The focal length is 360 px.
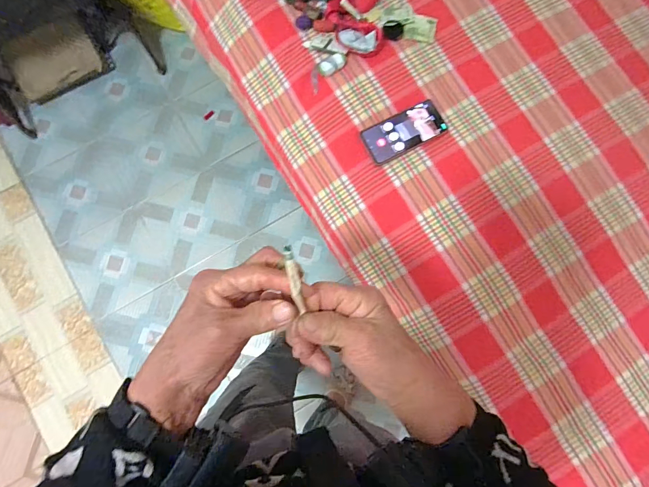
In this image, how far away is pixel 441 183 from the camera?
2.286 ft

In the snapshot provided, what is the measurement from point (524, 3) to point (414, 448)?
2.915 feet

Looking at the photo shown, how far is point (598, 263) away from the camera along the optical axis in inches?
28.37

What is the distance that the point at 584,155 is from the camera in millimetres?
718

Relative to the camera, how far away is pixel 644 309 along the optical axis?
0.71 m

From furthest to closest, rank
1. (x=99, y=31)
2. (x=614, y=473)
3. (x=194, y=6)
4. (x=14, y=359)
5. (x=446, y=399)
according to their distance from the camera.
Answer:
(x=99, y=31), (x=14, y=359), (x=194, y=6), (x=614, y=473), (x=446, y=399)

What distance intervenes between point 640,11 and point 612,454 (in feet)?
3.02

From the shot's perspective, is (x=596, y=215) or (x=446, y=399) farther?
(x=596, y=215)

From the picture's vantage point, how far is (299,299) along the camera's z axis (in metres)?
0.29

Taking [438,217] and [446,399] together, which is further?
[438,217]

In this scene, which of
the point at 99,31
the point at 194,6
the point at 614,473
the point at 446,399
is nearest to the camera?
the point at 446,399

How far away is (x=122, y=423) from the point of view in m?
0.26

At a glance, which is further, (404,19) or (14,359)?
(14,359)

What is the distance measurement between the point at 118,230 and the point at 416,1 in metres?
1.19

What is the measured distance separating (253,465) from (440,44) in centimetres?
82.2

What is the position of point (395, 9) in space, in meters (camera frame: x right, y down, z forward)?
(0.150, -0.493, 0.761)

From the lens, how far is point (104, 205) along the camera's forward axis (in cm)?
134.6

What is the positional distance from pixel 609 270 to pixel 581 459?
357mm

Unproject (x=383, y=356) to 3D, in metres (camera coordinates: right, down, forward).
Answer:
(0.047, 0.089, 0.286)

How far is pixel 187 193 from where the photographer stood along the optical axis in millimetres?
1364

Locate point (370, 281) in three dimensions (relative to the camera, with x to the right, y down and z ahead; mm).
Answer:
(91, 75, 711)

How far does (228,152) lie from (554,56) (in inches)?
41.46

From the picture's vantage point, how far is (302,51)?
733mm
